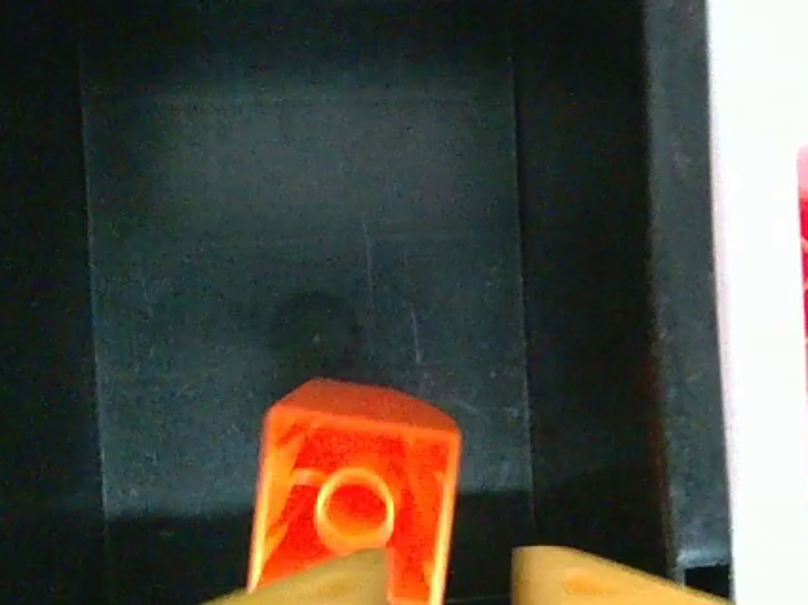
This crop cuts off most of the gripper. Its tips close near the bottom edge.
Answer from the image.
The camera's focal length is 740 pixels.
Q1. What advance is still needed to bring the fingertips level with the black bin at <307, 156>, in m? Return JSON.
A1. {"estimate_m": 0.10}

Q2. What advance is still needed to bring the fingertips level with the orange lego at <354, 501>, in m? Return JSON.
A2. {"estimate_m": 0.03}

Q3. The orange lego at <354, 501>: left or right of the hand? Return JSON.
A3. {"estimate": "left"}

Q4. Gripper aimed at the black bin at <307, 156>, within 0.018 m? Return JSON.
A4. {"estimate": false}

